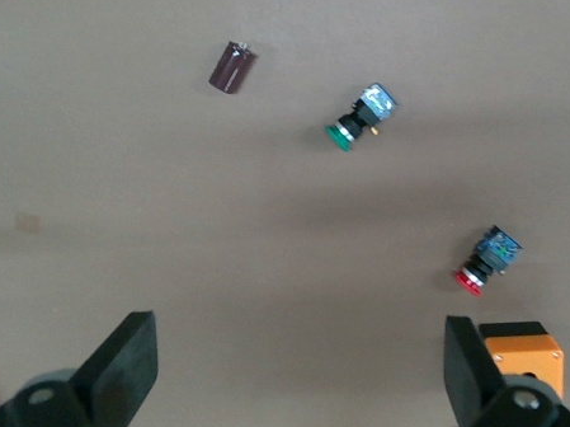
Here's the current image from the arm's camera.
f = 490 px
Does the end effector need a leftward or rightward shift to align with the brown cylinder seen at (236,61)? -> left
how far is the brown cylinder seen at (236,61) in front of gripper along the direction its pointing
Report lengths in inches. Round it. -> approx. 15 inches
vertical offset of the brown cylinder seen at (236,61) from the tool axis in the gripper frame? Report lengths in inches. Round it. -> 4 inches up
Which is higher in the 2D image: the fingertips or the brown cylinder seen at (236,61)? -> the brown cylinder seen at (236,61)
